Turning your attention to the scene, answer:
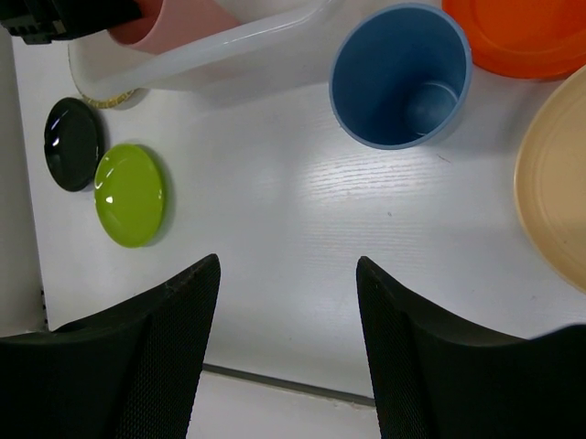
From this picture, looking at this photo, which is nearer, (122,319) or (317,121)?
(122,319)

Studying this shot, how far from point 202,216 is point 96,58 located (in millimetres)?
212

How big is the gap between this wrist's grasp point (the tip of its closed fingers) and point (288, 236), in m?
0.265

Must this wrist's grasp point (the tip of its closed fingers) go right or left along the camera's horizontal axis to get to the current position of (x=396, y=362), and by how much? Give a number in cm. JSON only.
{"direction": "right", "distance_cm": 2.8}

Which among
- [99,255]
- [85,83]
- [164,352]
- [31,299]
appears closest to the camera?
[164,352]

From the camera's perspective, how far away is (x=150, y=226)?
0.511 meters

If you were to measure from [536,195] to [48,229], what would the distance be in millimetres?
761

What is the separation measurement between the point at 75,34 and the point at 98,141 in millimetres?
290

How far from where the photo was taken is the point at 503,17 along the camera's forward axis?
28.9 centimetres

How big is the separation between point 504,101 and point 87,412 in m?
0.345

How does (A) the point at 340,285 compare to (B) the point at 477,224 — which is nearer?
(B) the point at 477,224

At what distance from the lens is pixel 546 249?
0.925 ft

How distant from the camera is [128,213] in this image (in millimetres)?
535

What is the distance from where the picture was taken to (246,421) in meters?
0.461

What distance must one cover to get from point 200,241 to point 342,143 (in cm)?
23.5

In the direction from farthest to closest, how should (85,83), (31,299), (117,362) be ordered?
1. (31,299)
2. (85,83)
3. (117,362)

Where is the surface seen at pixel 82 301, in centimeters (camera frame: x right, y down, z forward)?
(-38.6, 14.9, 62.8)

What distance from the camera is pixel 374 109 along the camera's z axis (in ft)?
0.970

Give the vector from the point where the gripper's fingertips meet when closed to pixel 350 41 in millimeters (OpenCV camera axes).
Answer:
(38, -133, 83)

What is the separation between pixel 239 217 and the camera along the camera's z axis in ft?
1.463

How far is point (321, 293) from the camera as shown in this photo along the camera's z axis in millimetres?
400

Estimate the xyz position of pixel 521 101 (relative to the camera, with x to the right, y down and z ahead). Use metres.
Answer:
(0.183, -0.096, 0.296)

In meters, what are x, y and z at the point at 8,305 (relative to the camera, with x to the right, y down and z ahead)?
(-0.563, 0.170, 0.684)

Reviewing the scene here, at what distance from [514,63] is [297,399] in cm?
40.5

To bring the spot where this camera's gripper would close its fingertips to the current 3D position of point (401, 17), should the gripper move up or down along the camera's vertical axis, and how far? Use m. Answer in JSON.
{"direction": "up", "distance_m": 0.142}

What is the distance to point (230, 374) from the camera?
47.5 cm

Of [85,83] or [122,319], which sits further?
[85,83]
